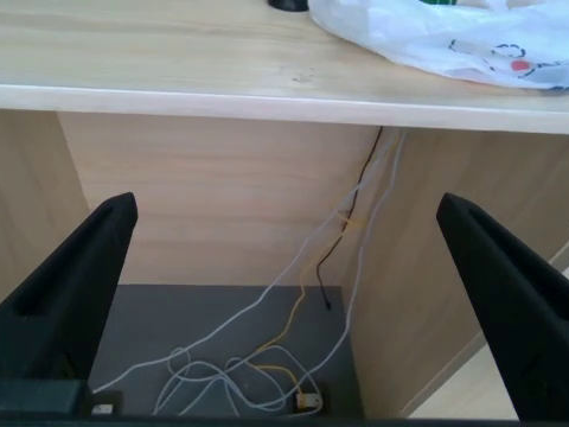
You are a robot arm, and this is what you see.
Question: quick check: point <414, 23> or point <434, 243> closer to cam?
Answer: point <414, 23>

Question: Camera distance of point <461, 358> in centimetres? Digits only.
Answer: 64.4

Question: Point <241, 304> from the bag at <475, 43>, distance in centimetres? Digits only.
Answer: 100.4

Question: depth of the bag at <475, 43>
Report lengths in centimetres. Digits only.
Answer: 29.8

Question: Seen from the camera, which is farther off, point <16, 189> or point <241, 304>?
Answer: point <241, 304>

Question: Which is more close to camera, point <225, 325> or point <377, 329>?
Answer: point <377, 329>

